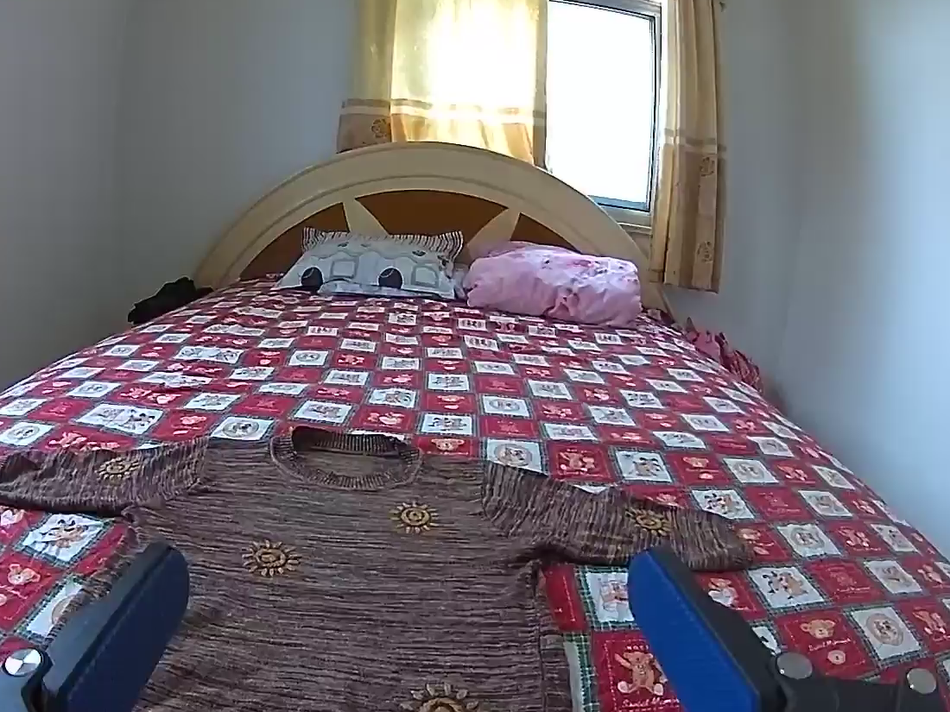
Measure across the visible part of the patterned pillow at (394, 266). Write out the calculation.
Actual size ≈ 54.3 cm
Opposite edges: (296, 262), (452, 269)
Size in pixels = √((452 − 296)² + (269 − 262)²) = 156 px
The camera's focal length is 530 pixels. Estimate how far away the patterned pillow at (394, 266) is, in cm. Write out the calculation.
Distance = focal length × actual size / size in pixels = 530 × 54.3 / 156 = 184.5 cm
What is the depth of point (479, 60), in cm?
174.3
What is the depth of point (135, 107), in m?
1.94
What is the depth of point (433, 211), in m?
1.93
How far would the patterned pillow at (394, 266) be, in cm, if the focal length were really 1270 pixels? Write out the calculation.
Distance = focal length × actual size / size in pixels = 1270 × 54.3 / 156 = 442.1 cm
